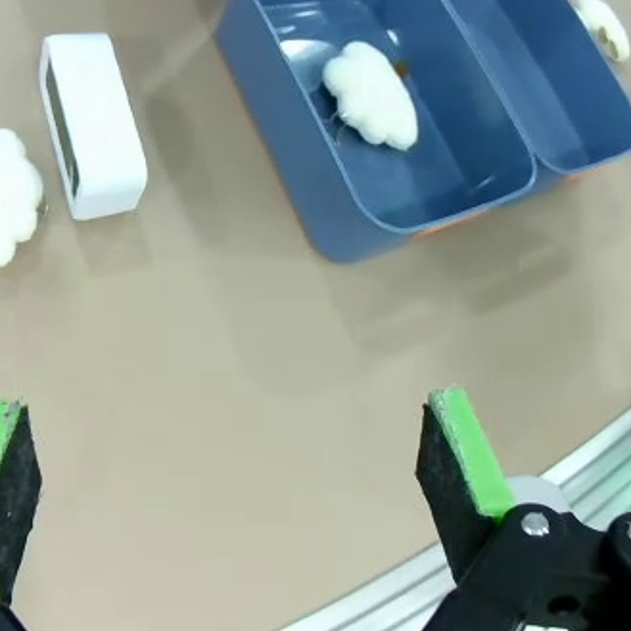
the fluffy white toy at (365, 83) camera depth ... 59.0 cm
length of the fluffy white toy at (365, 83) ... 10.3 cm
